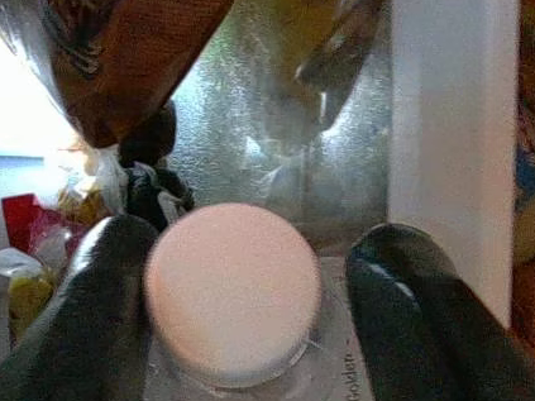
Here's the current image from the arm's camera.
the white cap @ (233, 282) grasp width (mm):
29
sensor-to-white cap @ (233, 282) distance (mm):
89
